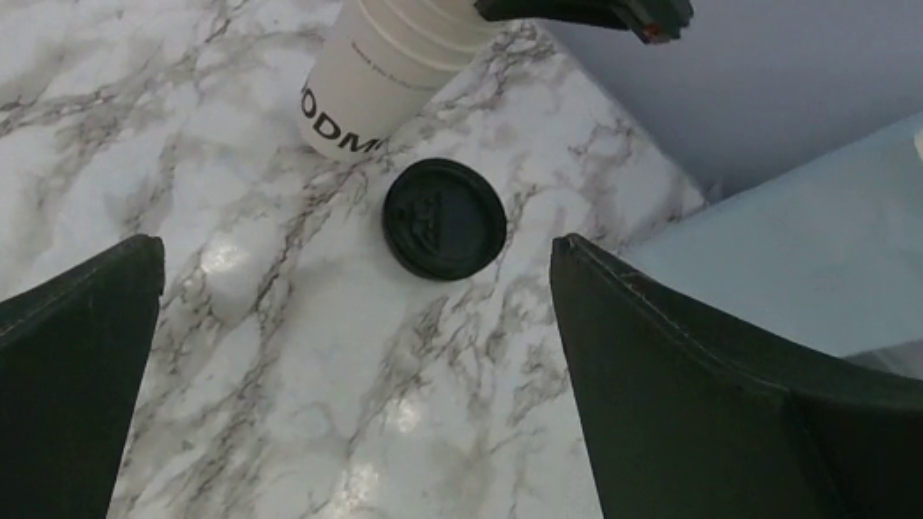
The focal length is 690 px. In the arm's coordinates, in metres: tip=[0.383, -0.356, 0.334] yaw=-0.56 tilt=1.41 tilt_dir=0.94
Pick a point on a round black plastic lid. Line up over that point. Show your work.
Round black plastic lid: at (442, 214)
Spot straight below the gripper: (145, 435)
Error right in the picture ≈ 0.185 m
Error up in the picture ≈ 0.163 m
Picture right, in the arm's axes = (cos(yaw), sin(yaw)) = (cos(-0.56), sin(-0.56)) = (0.847, -0.531)
Picture up, in the arm's axes = (-sin(yaw), cos(yaw)) = (0.531, 0.847)
Move = error right × picture right + error up × picture up = 0.185 × (0.847, -0.531) + 0.163 × (0.531, 0.847) = (0.243, 0.040) m
Target = tip + move = (0.383, -0.356) + (0.243, 0.040) = (0.626, -0.316) m
Distance to move = √(0.243² + 0.040²) = 0.246 m
Lined up before moving (within 0.02 m)? 0.246 ≥ 0.02, so no
